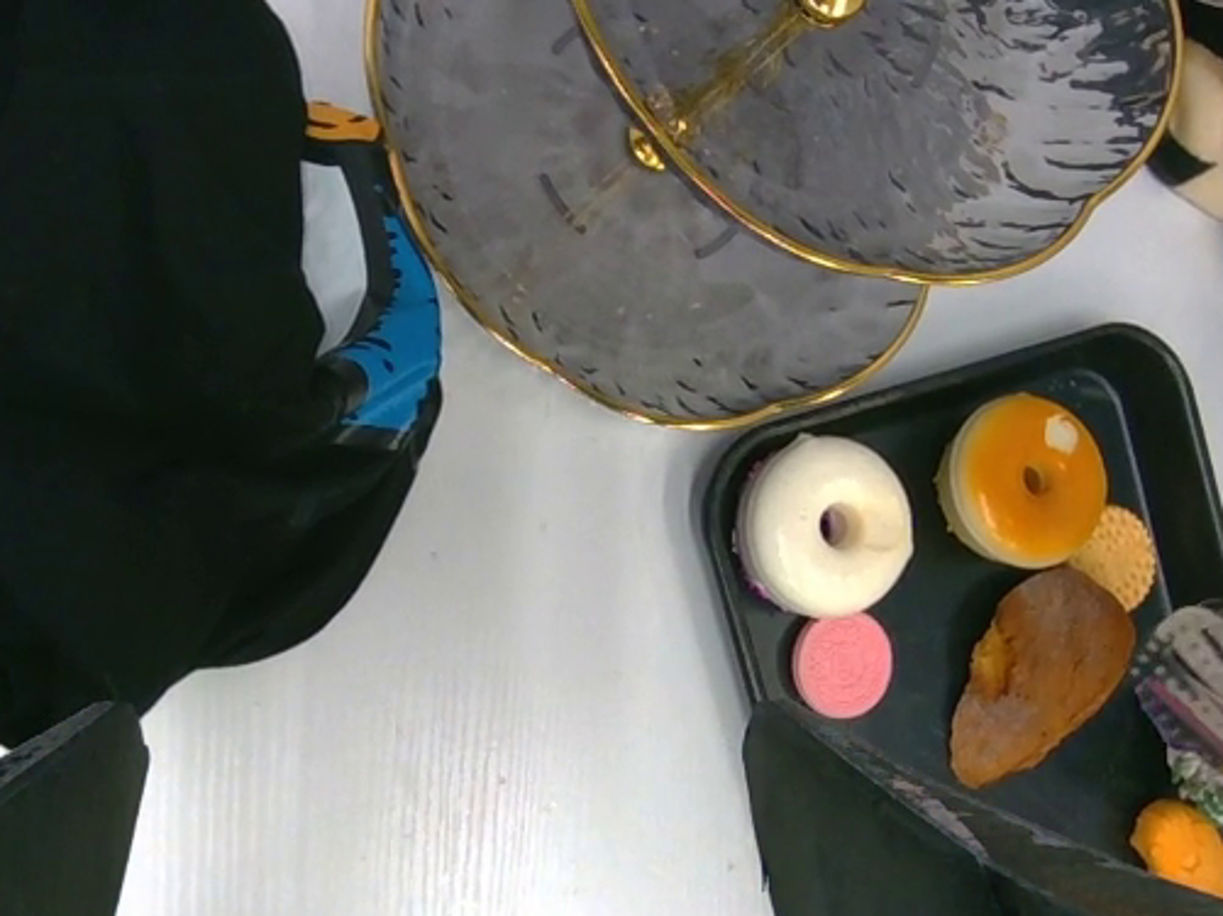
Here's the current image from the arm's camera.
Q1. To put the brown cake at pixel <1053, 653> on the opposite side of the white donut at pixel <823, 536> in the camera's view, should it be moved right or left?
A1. left

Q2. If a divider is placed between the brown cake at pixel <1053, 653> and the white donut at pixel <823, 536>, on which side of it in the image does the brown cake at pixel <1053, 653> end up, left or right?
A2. right

